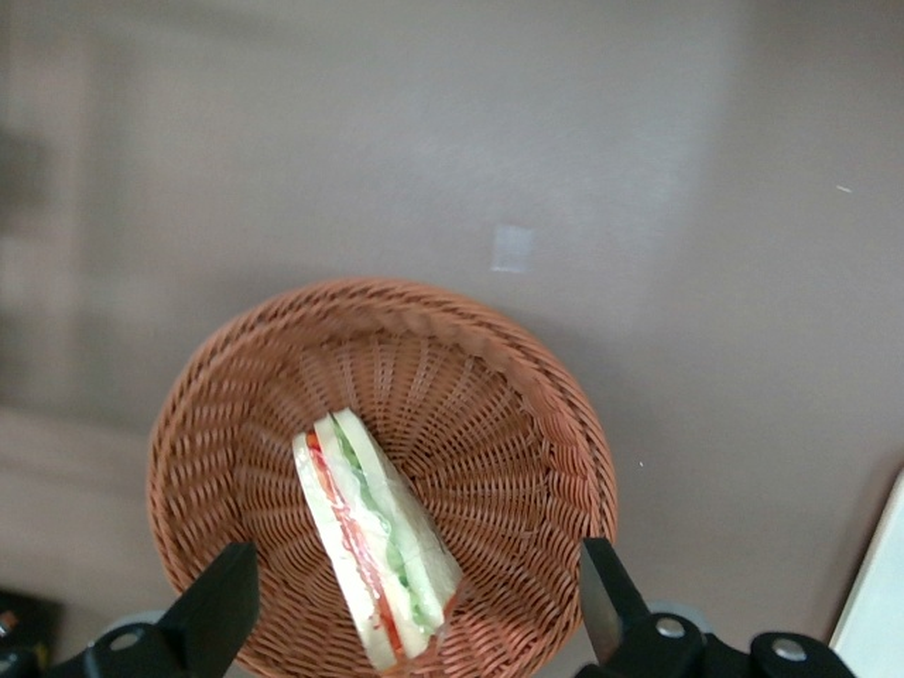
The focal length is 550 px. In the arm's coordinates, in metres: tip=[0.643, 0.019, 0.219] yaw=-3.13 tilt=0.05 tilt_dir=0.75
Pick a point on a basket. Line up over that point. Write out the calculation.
Basket: at (496, 423)
Where the gripper would land: (446, 363)
Error right in the picture ≈ 0.034 m
Error up in the picture ≈ -0.040 m
Picture right, in the arm's axes = (cos(yaw), sin(yaw)) = (cos(-3.13), sin(-3.13)) = (-1.000, -0.012)
Picture up, in the arm's axes = (-sin(yaw), cos(yaw)) = (0.012, -1.000)
Move = error right · picture right + error up · picture up = 0.034 · (-1.000, -0.012) + (-0.040) · (0.012, -1.000) = (-0.034, 0.040) m
New position = tip + move = (0.643, 0.019) + (-0.034, 0.040) = (0.609, 0.059) m
Length of the move = √((-0.034)² + 0.040²) = 0.052 m
Lined up before the move (within 0.02 m)? 0.052 ≥ 0.02, so no
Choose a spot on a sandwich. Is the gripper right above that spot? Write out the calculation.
Sandwich: at (369, 538)
Where the gripper would land: (446, 363)
Error right in the picture ≈ -0.041 m
Error up in the picture ≈ -0.083 m
Picture right, in the arm's axes = (cos(yaw), sin(yaw)) = (cos(-3.13), sin(-3.13)) = (-1.000, -0.012)
Picture up, in the arm's axes = (-sin(yaw), cos(yaw)) = (0.012, -1.000)
Move = error right · picture right + error up · picture up = -0.041 · (-1.000, -0.012) + (-0.083) · (0.012, -1.000) = (0.040, 0.083) m
New position = tip + move = (0.643, 0.019) + (0.040, 0.083) = (0.683, 0.102) m
Length of the move = √(0.040² + 0.083²) = 0.092 m
Lined up (within 0.02 m)? 0.092 ≥ 0.02, so no
